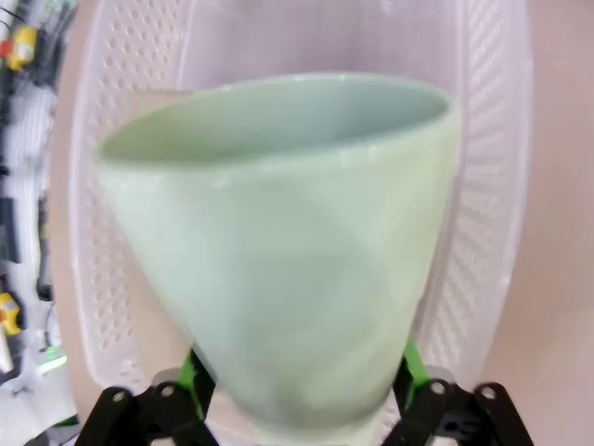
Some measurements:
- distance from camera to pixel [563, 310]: 0.152 m
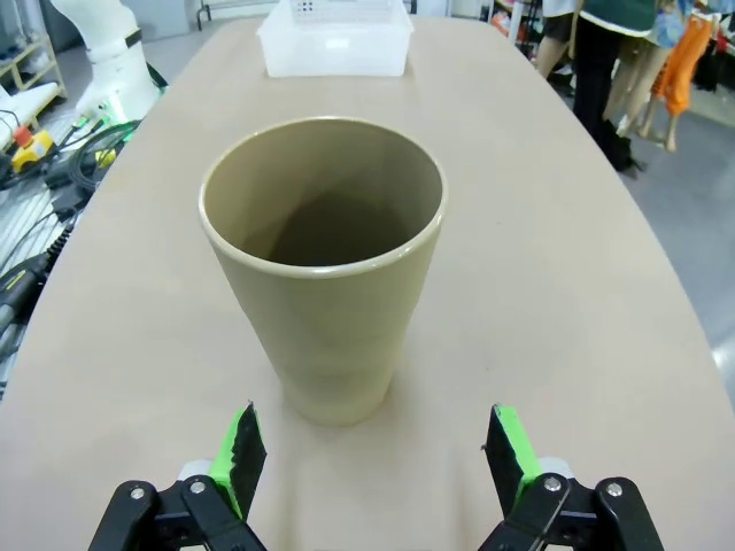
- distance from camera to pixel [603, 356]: 0.274 m
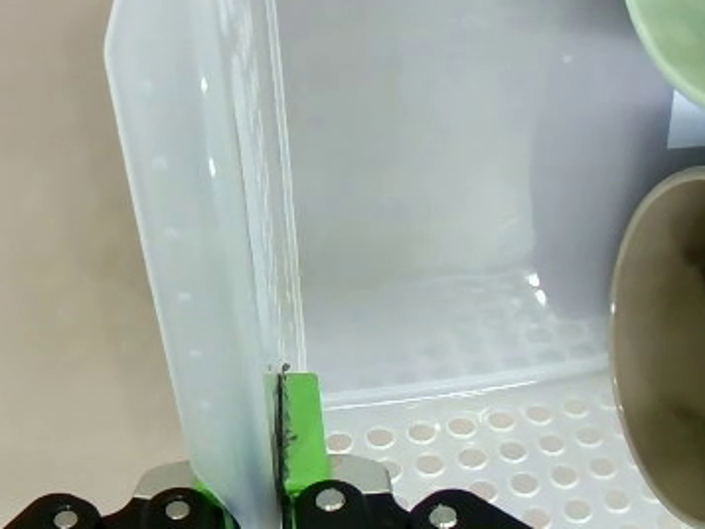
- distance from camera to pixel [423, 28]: 0.164 m
